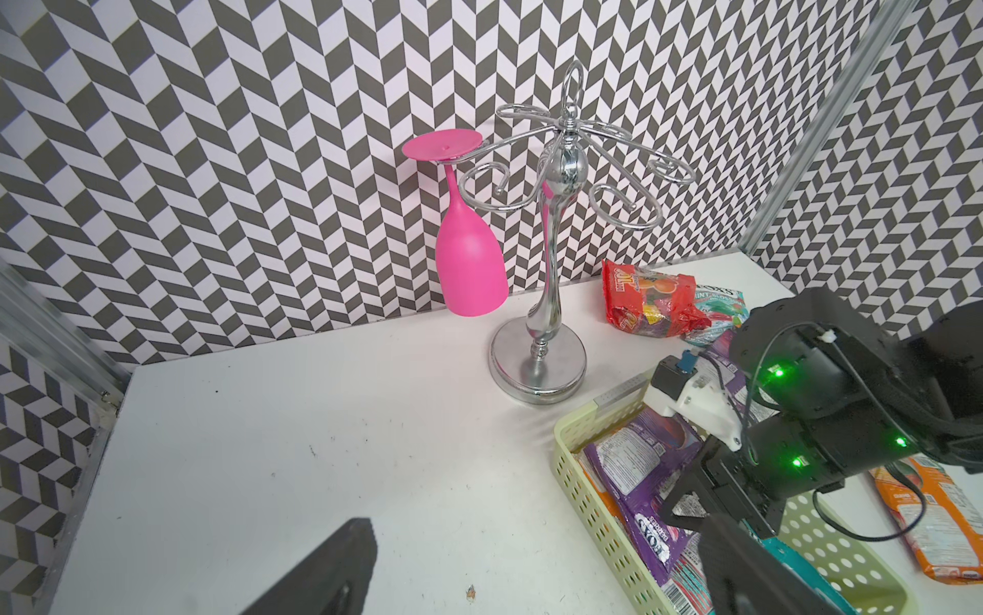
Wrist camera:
Still short of the purple candy bag at (640, 457) after the jaws advance 18 inches straight ahead? (Y/N) N
side-to-side offset of the purple candy bag at (640, 457) from fingertips
Answer in inches. Just the number. Count right as positive. +5.2
